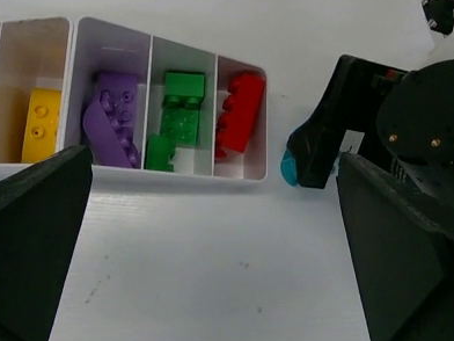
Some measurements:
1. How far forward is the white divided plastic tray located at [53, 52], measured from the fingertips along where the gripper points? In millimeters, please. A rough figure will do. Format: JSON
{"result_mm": 170}
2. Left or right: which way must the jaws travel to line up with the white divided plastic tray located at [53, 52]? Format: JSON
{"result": "left"}
